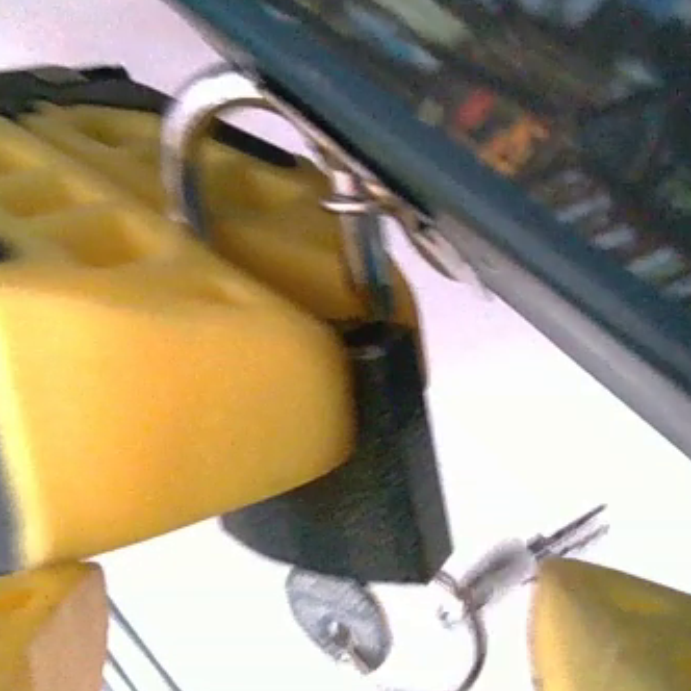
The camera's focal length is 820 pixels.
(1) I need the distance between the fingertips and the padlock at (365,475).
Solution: 17mm from the fingertips.
